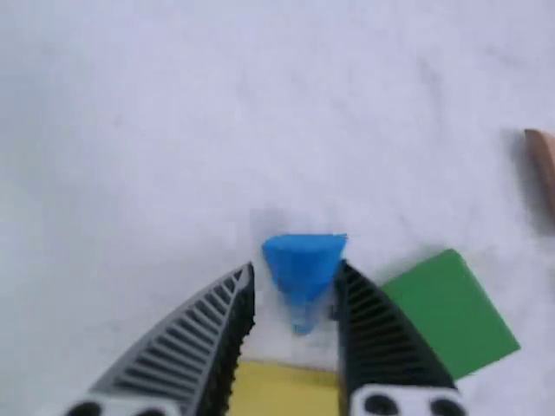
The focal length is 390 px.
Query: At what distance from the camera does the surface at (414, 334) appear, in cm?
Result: roughly 9.4 centimetres
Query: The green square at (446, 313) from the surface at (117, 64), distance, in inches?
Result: roughly 5.0 inches
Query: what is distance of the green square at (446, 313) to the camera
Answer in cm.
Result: roughly 11.7 centimetres
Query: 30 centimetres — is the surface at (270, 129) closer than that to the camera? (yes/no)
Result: yes
